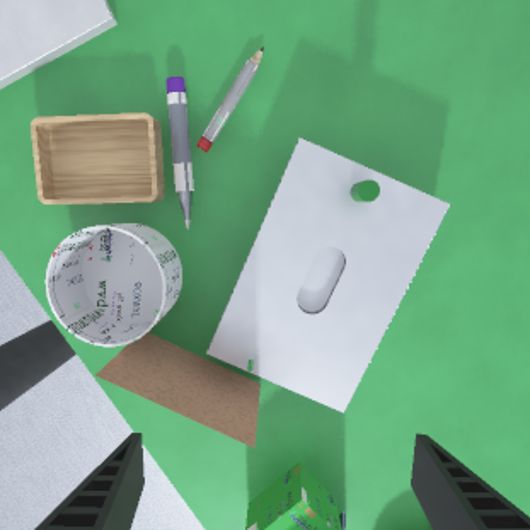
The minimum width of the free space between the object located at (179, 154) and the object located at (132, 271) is 2.0 centimetres.
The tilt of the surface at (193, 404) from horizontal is 90 deg.
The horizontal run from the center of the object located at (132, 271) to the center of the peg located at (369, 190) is 19.4 centimetres.
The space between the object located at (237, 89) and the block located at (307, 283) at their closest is 5.5 centimetres.
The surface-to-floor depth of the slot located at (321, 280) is 0.9 centimetres.
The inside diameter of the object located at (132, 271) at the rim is 8.4 centimetres.
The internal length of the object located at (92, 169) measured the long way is 8.6 centimetres.
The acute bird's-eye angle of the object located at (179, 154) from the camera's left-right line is 87 deg.
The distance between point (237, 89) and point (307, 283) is 15.7 centimetres.
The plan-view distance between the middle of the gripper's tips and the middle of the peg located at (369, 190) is 10.3 centimetres.
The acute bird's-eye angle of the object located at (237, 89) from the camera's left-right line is 56 deg.
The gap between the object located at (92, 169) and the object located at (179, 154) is 0.9 centimetres.
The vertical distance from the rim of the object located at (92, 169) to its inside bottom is 2.2 centimetres.
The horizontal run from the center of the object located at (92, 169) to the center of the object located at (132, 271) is 9.4 centimetres.
